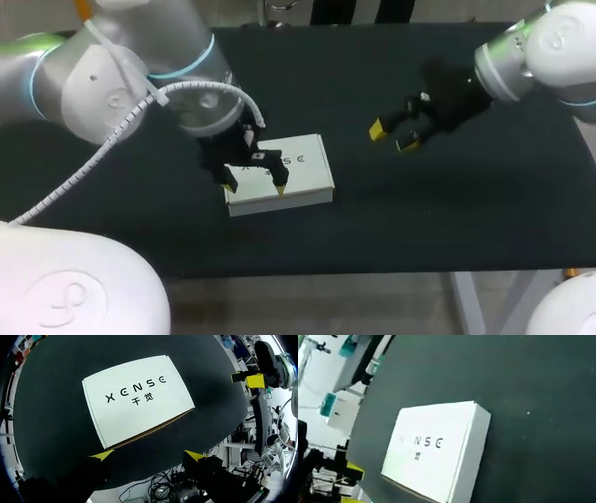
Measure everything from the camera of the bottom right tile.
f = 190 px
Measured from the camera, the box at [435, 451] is 11.2 inches away.
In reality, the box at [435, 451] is 5.8 inches wide.
